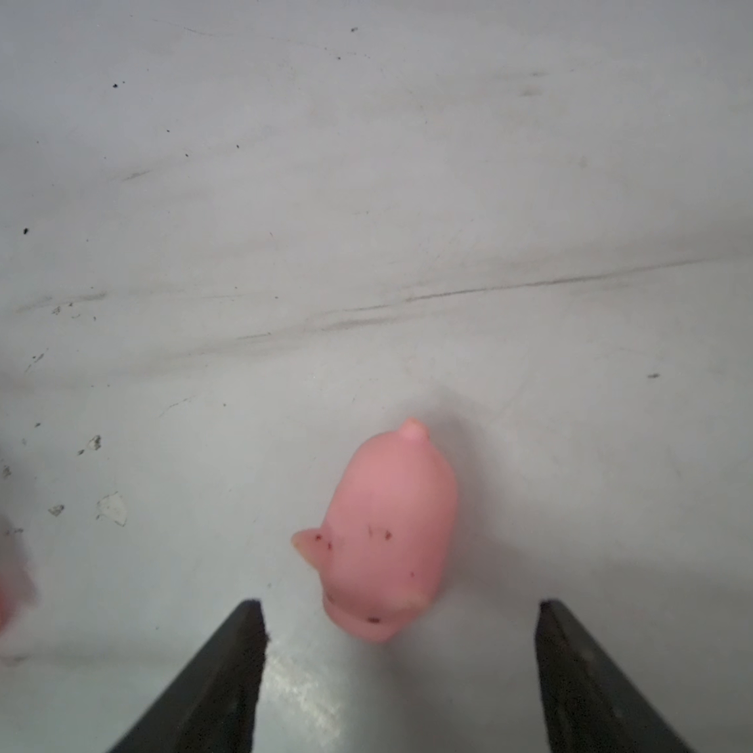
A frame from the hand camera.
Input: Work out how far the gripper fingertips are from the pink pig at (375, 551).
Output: About 17 millimeters from the pink pig at (375, 551).
